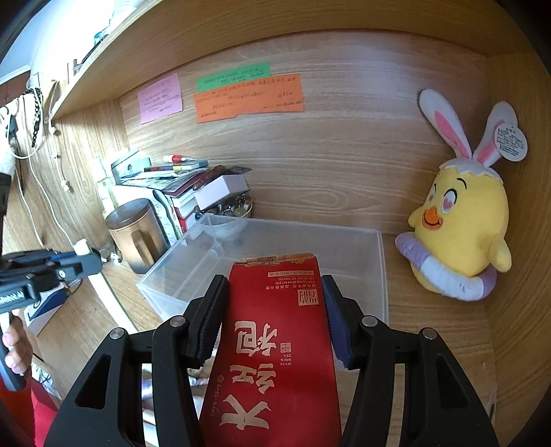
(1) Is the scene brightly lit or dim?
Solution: Brightly lit
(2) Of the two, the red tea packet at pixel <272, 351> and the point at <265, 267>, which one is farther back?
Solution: point at <265, 267>
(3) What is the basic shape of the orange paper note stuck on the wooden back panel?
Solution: Rectangle
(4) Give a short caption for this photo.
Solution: Robot gripper holding a red packet
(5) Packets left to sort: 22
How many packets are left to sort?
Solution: 22 packets
